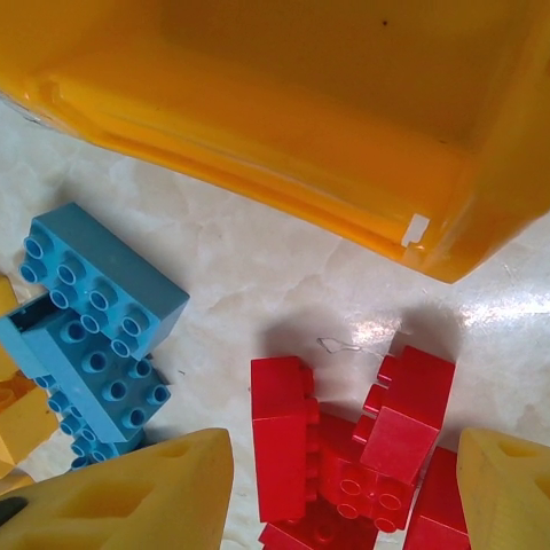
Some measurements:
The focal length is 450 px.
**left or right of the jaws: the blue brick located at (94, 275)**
left

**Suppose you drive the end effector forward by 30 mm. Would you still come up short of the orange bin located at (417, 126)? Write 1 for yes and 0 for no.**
1

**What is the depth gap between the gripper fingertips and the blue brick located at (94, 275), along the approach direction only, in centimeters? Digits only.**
9.0

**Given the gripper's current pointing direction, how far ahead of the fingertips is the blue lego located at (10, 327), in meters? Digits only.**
0.095

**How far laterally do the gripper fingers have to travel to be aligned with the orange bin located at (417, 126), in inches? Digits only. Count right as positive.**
0.8

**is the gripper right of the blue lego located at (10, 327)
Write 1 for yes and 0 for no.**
1

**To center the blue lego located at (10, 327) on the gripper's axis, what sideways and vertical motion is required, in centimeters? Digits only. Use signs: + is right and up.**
-14.3, -2.9

